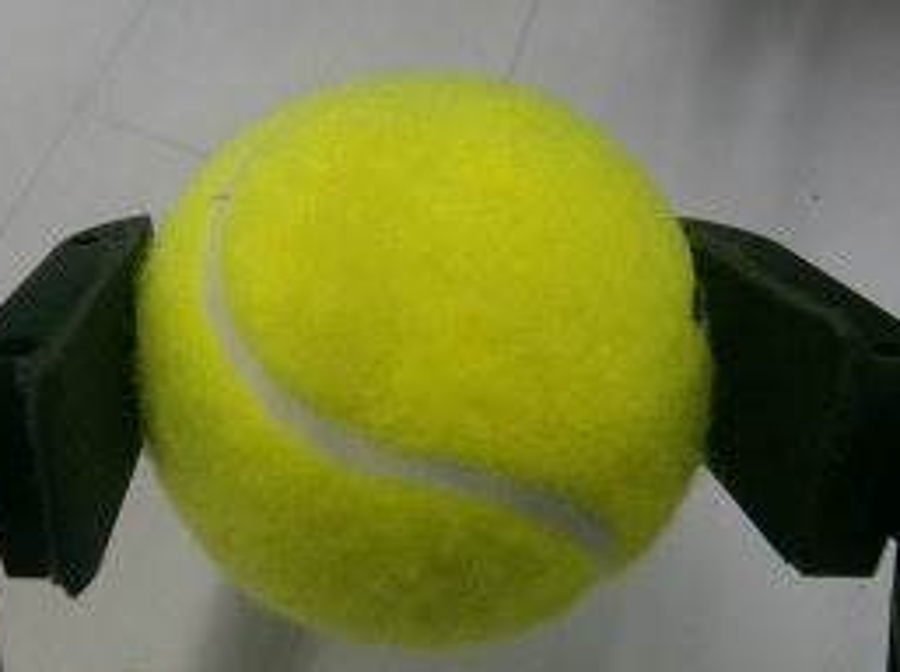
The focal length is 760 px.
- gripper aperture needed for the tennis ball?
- 0.069 metres
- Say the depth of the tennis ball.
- 0.079 metres
